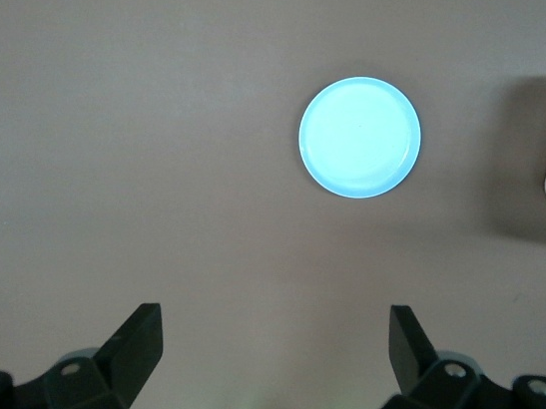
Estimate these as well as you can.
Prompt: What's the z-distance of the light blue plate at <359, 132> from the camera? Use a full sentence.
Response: The distance from the camera to the light blue plate at <359, 132> is 60.6cm.

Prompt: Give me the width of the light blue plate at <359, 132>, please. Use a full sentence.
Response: The physical width of the light blue plate at <359, 132> comes out to 18.5cm.

